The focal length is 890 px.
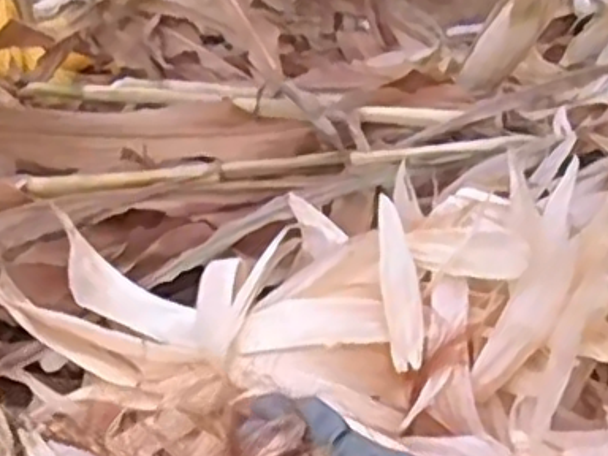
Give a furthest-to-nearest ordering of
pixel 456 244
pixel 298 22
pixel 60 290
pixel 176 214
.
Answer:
pixel 298 22 > pixel 176 214 > pixel 60 290 > pixel 456 244

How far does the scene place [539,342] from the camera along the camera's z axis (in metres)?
0.757

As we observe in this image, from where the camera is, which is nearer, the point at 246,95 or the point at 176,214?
the point at 176,214

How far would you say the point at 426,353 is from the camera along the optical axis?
2.671ft

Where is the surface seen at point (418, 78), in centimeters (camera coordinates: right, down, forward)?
(17.7, -23.1, 136.0)

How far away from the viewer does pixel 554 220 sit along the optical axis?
91.4 centimetres

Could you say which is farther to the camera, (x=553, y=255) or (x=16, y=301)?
(x=16, y=301)

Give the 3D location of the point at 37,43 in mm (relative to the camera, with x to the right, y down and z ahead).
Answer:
(-480, -332, 1586)

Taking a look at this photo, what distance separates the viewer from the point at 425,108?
1179 mm

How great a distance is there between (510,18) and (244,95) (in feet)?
1.234

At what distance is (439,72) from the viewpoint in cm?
137.5

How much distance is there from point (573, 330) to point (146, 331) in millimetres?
404

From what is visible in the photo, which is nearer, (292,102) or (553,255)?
(553,255)

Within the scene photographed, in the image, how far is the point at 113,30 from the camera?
4.862 ft

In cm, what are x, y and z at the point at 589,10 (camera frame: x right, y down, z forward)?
(57.5, -43.8, 176.6)

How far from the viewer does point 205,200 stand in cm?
108.4

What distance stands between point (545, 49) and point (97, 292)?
1086mm

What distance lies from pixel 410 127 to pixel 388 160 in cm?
14.7

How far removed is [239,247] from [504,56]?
0.472 m

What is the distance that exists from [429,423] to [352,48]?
0.950 metres

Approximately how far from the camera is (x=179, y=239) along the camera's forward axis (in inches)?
40.04

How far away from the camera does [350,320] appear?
2.754ft

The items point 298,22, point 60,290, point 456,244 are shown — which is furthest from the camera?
point 298,22
